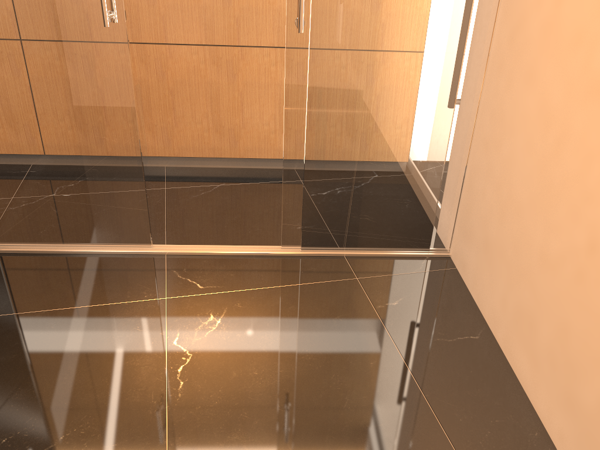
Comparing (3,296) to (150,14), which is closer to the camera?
(3,296)

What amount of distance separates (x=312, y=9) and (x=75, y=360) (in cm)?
186

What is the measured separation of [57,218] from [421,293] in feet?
6.60

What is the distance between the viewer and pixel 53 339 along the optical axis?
2.29 m

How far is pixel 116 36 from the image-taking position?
7.94 ft

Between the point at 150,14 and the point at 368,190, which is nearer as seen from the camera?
the point at 368,190

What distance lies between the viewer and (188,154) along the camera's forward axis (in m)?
3.98

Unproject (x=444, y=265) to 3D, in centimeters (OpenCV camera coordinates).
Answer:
(82, 23, 294)

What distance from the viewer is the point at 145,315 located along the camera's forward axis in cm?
246

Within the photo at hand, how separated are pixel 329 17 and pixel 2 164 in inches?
71.7

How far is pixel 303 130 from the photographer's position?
2.67 meters

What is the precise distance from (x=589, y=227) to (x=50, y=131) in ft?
8.00

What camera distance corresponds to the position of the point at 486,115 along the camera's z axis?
2547 millimetres

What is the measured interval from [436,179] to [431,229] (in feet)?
1.03

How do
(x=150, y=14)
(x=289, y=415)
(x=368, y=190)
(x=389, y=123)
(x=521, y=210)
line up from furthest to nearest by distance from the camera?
(x=150, y=14)
(x=368, y=190)
(x=389, y=123)
(x=521, y=210)
(x=289, y=415)

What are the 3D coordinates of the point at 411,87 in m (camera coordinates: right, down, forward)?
(0.55, -0.68, 2.56)

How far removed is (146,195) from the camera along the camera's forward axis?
9.23 ft

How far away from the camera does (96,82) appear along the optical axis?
252 centimetres

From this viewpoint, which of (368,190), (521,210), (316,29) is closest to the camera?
(521,210)

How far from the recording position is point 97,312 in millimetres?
2473

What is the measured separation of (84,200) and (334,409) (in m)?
1.74

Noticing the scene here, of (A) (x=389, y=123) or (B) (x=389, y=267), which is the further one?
(B) (x=389, y=267)

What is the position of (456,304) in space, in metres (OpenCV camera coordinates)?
(0.79, 0.40, 2.63)
